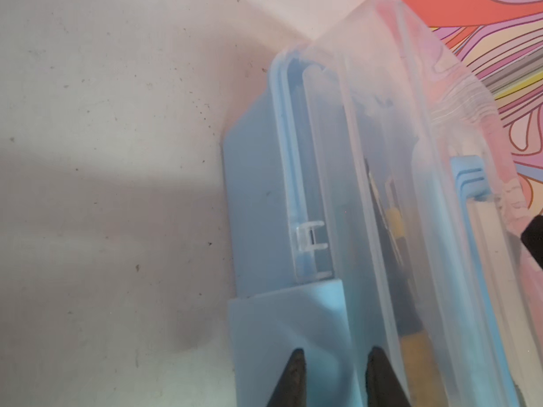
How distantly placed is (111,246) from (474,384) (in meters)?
0.15

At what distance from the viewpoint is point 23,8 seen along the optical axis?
0.16 meters

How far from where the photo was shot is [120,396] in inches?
5.51

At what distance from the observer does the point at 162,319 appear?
0.510ft

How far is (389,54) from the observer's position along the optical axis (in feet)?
0.34

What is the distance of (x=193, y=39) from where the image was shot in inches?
8.19

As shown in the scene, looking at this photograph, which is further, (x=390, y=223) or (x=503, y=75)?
(x=503, y=75)

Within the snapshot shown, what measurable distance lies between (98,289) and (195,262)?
0.04 metres

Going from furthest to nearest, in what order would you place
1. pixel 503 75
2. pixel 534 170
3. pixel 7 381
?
pixel 503 75 → pixel 534 170 → pixel 7 381

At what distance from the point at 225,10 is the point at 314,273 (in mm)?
205

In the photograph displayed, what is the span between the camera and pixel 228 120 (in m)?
0.21

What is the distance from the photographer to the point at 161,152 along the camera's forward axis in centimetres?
17.7

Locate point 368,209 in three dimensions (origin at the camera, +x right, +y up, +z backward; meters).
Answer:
(0.037, -0.002, -0.108)

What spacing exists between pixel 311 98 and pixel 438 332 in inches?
4.01

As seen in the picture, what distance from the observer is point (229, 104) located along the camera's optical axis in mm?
211

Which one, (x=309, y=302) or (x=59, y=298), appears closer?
(x=309, y=302)

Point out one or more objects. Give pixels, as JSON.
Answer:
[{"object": "blue latch", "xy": [289, 320]}]

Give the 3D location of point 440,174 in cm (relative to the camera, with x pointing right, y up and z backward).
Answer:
(5.7, 0.9, -9.1)
